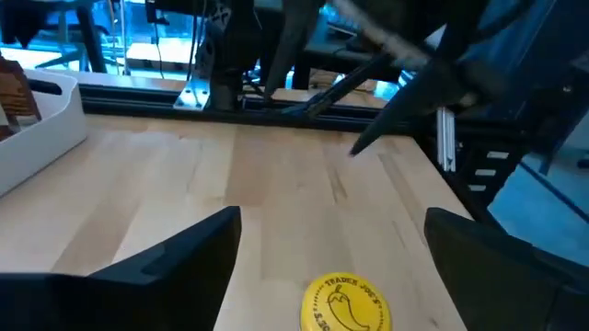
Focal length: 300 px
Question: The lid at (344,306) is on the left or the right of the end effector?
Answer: Right.

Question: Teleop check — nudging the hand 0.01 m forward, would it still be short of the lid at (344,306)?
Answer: Yes.

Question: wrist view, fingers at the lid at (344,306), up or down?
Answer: Down.

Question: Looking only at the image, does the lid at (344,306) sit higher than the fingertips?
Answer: No.

